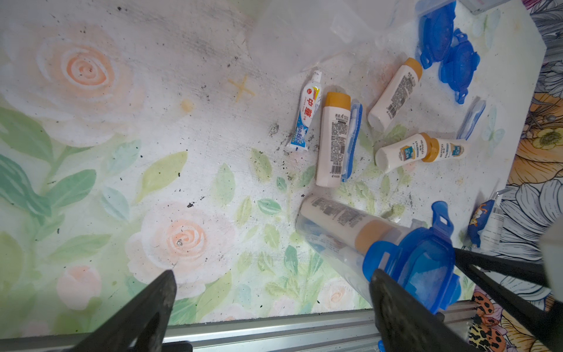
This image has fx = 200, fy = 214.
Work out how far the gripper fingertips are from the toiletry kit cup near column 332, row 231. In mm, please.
I estimate 134 mm.
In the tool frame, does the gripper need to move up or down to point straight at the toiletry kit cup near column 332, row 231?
Shift down.
